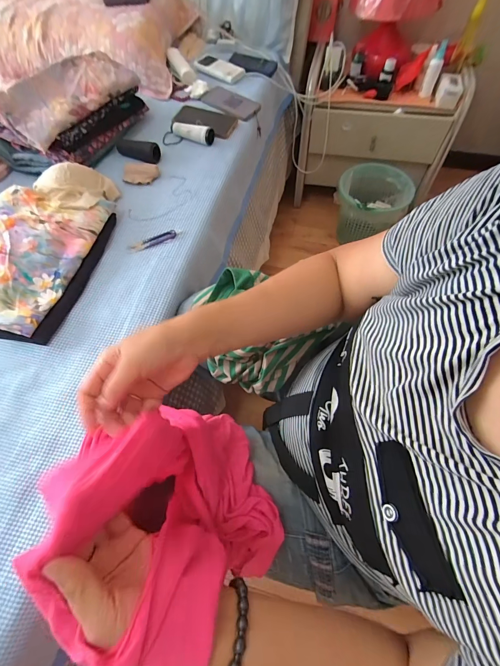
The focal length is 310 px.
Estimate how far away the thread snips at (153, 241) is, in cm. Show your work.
Edge pixels: (132, 249), (177, 232)
True span ~ 9.7 cm
Span in pixels = sqrt((177 - 132)**2 + (249 - 232)**2) = 48 px
Depth = focal length * true span / span in pixels = 310 * 9.7 / 48 = 62.6 cm
